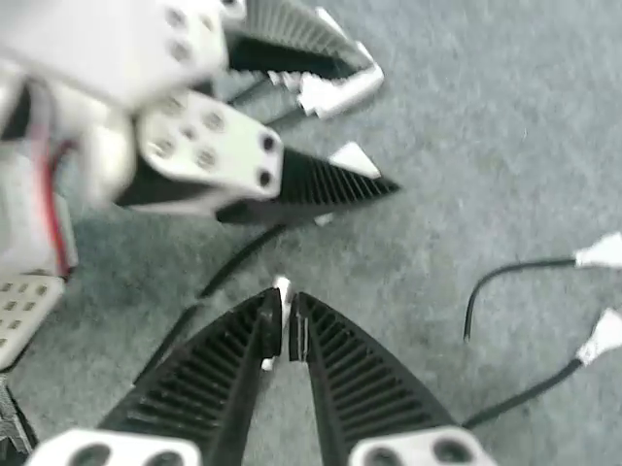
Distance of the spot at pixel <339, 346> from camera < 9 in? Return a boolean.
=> True
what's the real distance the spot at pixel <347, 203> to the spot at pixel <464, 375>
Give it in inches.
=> 7.1 in.
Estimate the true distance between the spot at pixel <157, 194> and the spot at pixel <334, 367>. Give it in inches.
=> 2.4 in.
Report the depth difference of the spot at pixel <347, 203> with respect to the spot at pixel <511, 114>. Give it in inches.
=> -6.9 in.
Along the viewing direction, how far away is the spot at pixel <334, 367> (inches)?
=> 4.0 in.
